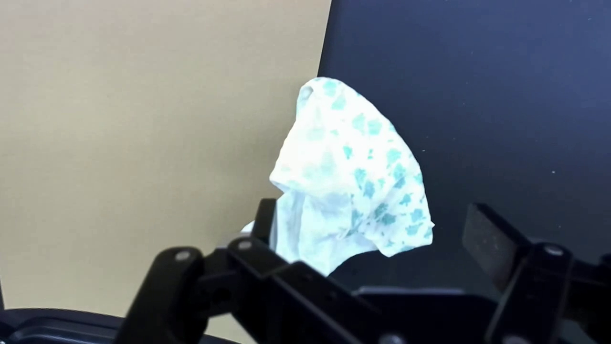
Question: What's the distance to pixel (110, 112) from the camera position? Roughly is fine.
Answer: From where the picture was taken, pixel (110, 112) is about 33 centimeters away.

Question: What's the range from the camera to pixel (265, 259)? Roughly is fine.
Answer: The scene depth at pixel (265, 259) is 11 centimeters.

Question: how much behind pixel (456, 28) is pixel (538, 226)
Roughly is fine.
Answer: The depth gap between pixel (456, 28) and the farther pixel (538, 226) is 6 centimeters.

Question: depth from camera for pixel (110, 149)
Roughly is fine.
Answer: The photo places pixel (110, 149) at a depth of 35 centimeters.

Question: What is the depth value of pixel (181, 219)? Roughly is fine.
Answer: Pixel (181, 219) is at a depth of 37 centimeters.

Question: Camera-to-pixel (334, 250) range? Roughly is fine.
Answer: The estimated depth of pixel (334, 250) from the camera is 34 centimeters.

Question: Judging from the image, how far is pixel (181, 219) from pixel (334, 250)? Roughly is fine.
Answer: The straight-line distance between pixel (181, 219) and pixel (334, 250) is 16 centimeters.

